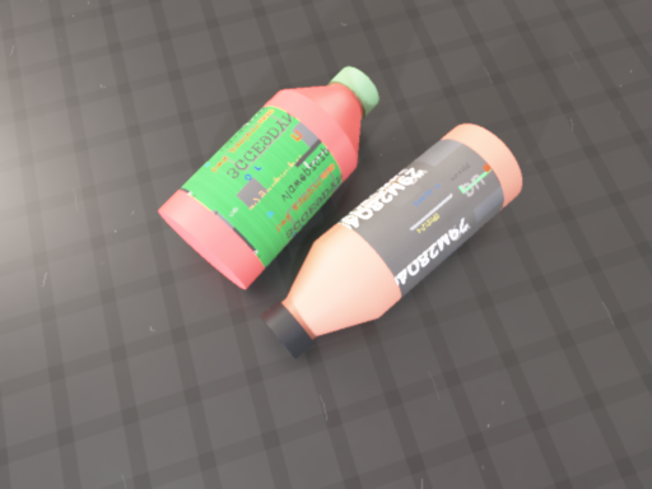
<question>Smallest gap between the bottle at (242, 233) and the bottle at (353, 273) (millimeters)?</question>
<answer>around 12 millimeters</answer>
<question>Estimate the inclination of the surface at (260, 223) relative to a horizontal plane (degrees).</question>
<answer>around 44°</answer>
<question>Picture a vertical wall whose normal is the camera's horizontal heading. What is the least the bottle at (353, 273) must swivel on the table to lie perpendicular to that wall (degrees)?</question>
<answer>around 49°</answer>
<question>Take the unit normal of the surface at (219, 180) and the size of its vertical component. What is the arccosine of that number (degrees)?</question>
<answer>around 14°</answer>
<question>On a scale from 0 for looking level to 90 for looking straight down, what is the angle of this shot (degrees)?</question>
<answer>around 71°</answer>
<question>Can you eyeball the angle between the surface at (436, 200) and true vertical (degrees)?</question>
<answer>around 83°</answer>
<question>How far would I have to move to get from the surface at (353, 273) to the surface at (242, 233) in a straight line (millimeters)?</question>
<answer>around 59 millimeters</answer>
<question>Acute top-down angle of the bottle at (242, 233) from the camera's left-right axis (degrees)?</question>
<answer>around 50°</answer>
